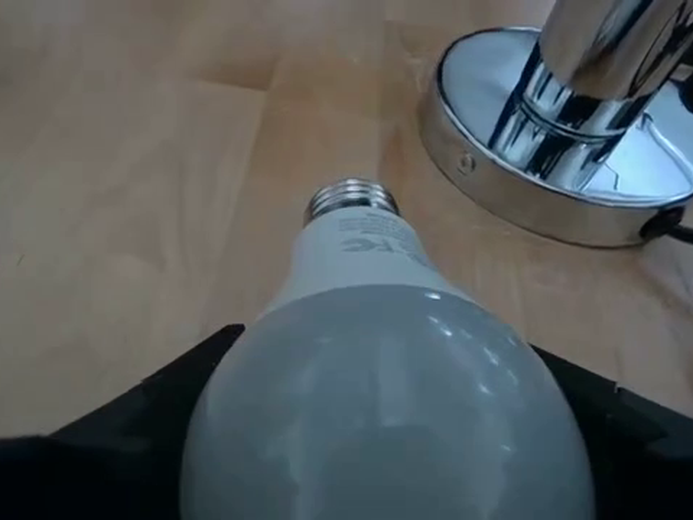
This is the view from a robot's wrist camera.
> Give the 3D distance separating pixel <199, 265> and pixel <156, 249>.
Approximately 1.3 cm.
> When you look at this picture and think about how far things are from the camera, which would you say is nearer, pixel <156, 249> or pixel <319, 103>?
Pixel <156, 249>.
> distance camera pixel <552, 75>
Approximately 14.9 cm.
